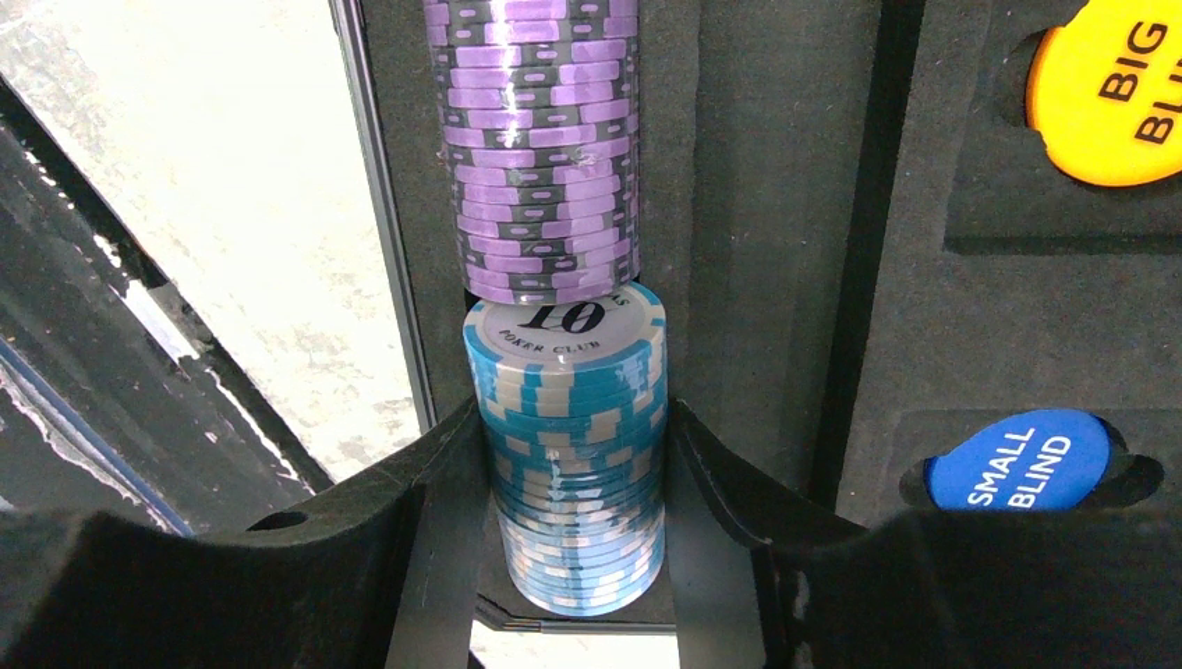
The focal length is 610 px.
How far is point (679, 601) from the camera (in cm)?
11.3
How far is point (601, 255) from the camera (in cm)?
11.8
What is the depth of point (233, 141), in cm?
17.6
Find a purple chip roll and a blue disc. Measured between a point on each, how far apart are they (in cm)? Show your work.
Purple chip roll: at (510, 159), depth ~ 10.6 cm
Blue disc: at (1027, 466), depth ~ 17.2 cm
Offset across the image ~ 15.5 cm
Depth offset = 17.2 - 10.6 = 6.6 cm
Straight-line distance = sqrt(offset across the image**2 + depth offset**2) = sqrt(15.5**2 + 6.6**2) = 16.8 cm
